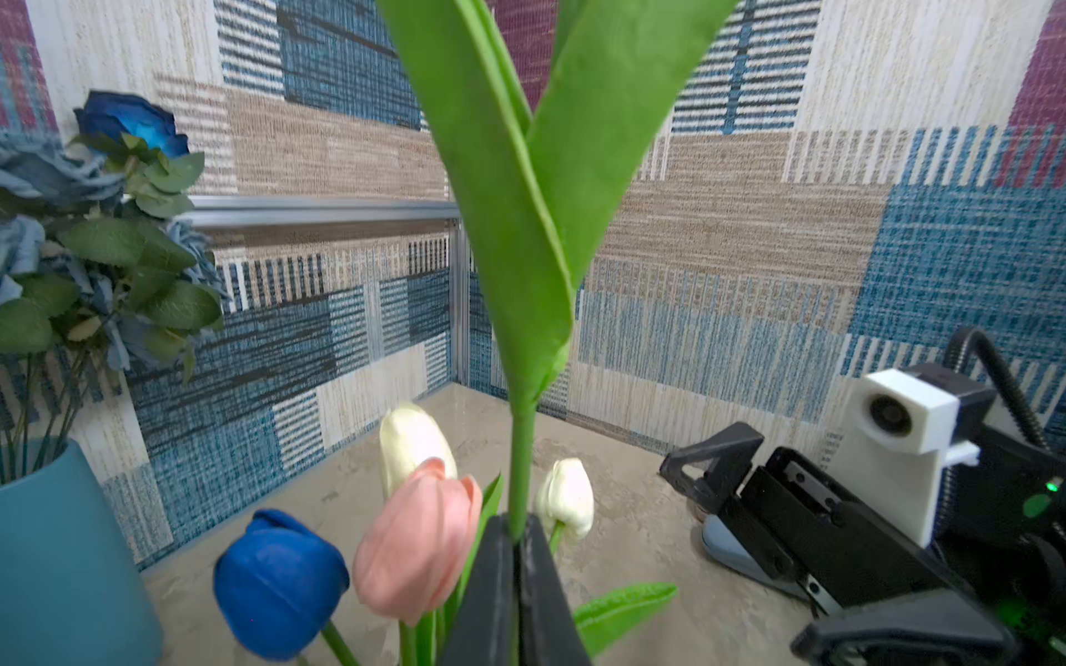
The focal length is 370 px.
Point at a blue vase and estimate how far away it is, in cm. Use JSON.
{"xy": [75, 606], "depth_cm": 28.0}
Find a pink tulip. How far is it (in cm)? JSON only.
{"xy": [412, 551], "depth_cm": 10.5}
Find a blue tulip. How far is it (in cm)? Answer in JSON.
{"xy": [279, 572], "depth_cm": 12.5}
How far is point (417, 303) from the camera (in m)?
0.79
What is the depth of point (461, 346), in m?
0.92
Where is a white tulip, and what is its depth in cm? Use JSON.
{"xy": [412, 438], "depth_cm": 15.8}
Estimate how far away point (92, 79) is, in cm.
34.9
